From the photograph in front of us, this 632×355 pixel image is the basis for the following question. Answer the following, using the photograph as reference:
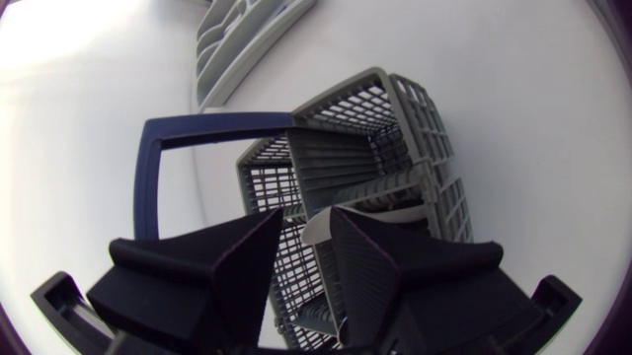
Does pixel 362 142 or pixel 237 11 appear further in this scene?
pixel 237 11

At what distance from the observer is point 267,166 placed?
20.4cm

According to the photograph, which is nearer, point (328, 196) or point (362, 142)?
point (328, 196)

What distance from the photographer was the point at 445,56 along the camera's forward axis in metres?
0.166

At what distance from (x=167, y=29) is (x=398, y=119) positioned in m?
1.027

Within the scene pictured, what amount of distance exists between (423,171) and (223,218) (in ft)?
1.618

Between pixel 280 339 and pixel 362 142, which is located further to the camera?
pixel 280 339

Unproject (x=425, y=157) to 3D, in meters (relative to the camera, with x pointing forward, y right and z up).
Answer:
(0.087, 0.051, 0.002)

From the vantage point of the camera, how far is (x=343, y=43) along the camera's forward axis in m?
0.247

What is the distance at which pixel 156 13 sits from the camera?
2.182ft

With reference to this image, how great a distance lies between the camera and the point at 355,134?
0.187 metres

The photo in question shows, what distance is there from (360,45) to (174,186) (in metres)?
0.600

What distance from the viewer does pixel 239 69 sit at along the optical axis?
0.366 m

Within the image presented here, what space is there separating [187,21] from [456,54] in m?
1.075

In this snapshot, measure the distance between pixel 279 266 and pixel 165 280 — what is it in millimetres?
163

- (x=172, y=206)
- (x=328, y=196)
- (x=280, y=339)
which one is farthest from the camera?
(x=172, y=206)

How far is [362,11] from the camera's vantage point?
0.222 metres

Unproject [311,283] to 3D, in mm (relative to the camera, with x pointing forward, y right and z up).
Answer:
(197, 5, -120)

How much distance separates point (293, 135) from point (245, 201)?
0.265 feet

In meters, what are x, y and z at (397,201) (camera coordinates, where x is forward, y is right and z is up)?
(0.128, 0.056, -0.025)

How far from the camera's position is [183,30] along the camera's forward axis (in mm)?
748

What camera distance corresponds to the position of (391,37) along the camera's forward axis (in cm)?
20.3

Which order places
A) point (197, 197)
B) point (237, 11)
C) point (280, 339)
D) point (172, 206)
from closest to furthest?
point (280, 339) < point (237, 11) < point (172, 206) < point (197, 197)
